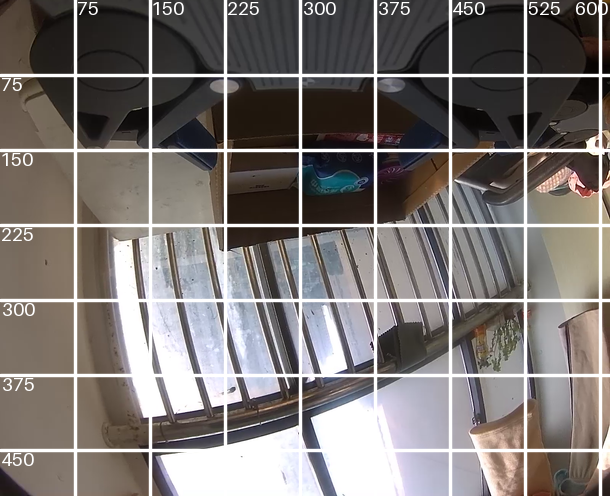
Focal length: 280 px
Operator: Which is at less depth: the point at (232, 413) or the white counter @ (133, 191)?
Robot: The white counter @ (133, 191) is the nearer one.
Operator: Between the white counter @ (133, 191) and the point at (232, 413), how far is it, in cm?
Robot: It's about 70 cm.
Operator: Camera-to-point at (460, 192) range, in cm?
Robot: 132 cm, roughly.
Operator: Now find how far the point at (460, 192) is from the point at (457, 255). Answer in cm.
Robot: About 36 cm apart.
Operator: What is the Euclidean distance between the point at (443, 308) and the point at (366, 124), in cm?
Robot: 108 cm
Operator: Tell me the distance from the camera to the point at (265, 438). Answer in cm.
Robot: Maybe 79 cm.
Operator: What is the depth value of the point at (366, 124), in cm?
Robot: Approximately 21 cm.
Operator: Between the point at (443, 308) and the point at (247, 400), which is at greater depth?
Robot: The point at (443, 308), by depth.
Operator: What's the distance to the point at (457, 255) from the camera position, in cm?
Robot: 121 cm or so.
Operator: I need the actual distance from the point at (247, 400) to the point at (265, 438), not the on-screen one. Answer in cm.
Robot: About 20 cm.
